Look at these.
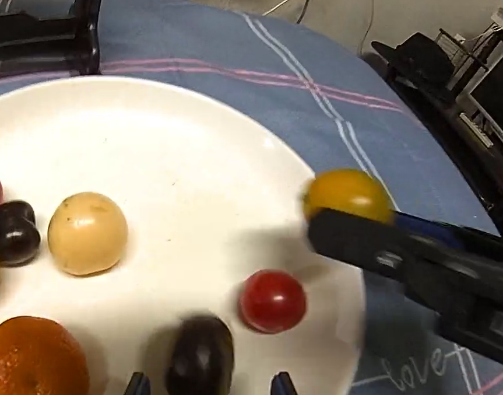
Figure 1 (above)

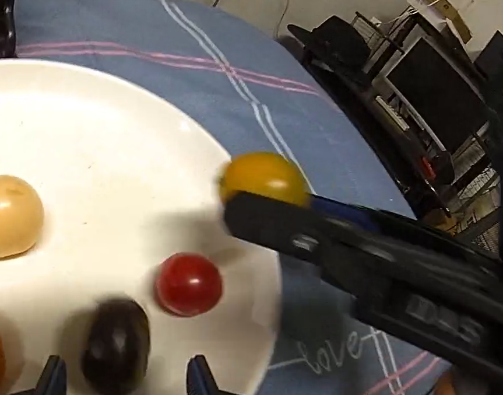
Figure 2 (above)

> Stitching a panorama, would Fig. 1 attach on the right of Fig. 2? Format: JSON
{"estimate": "no"}
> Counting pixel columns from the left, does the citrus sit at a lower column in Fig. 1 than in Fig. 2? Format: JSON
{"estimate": "no"}
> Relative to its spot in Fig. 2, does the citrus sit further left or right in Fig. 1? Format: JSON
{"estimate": "right"}
